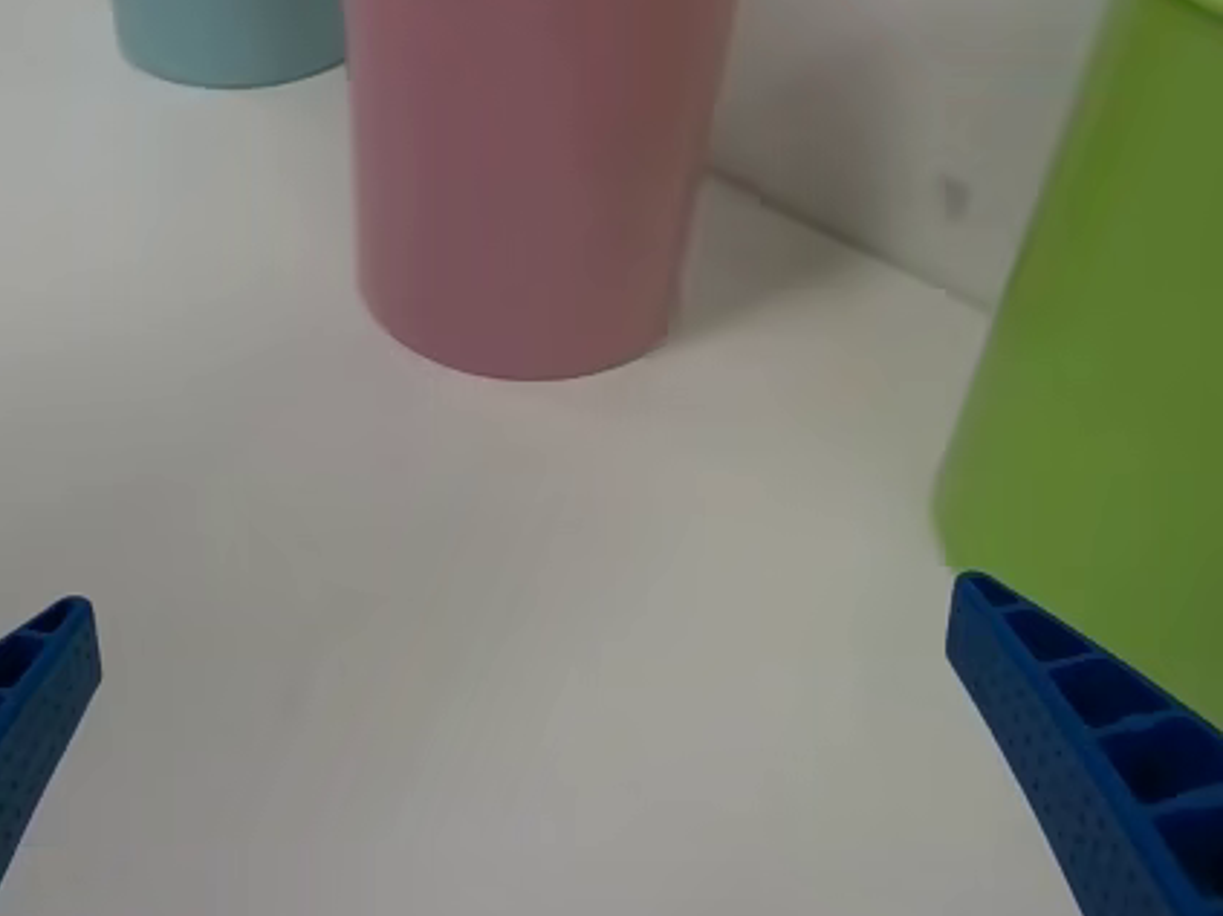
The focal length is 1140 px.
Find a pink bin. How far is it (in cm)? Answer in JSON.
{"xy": [556, 59], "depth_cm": 38.6}
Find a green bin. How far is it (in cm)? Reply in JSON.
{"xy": [1108, 319], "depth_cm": 31.2}
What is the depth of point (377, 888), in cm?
30.5
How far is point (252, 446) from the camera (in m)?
0.44
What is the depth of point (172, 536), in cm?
39.9
